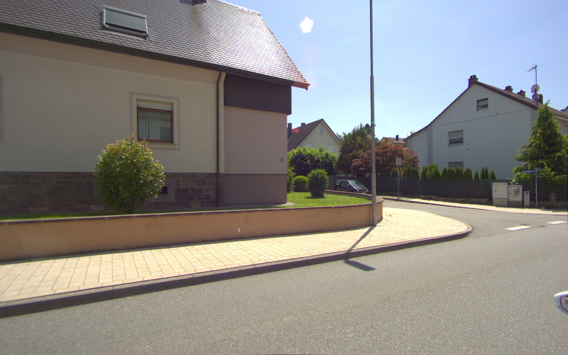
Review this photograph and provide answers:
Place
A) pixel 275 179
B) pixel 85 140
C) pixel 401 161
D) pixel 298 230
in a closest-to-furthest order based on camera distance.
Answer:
1. pixel 298 230
2. pixel 85 140
3. pixel 275 179
4. pixel 401 161

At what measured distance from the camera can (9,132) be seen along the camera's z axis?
294 inches

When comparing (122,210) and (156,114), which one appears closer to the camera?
(122,210)

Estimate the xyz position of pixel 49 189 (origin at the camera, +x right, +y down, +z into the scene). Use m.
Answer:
(-6.39, 0.26, 7.87)

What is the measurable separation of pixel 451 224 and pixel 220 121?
849 centimetres

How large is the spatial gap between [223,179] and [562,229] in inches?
449

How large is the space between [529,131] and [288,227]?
22.3 meters

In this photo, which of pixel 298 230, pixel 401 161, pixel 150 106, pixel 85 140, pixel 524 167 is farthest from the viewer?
pixel 401 161

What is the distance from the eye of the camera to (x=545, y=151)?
1941cm

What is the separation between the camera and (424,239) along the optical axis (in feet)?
23.3

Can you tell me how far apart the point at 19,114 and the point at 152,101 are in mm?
3282

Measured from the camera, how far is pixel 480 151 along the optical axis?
26744 millimetres

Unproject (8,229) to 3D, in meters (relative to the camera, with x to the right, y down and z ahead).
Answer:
(-4.48, 0.77, 4.70)

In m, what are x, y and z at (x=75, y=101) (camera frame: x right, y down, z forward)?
(-5.91, -2.11, 8.18)

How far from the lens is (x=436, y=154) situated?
30.3 m

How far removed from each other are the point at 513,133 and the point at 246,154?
81.3ft

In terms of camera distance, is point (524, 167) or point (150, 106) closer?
point (150, 106)

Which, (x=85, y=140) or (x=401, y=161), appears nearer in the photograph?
(x=85, y=140)

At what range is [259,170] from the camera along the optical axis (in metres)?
11.5

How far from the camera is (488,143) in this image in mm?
26168

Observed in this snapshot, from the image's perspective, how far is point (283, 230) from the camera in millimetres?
7445

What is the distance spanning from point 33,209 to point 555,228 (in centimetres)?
1557

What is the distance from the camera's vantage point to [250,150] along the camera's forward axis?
37.0 feet
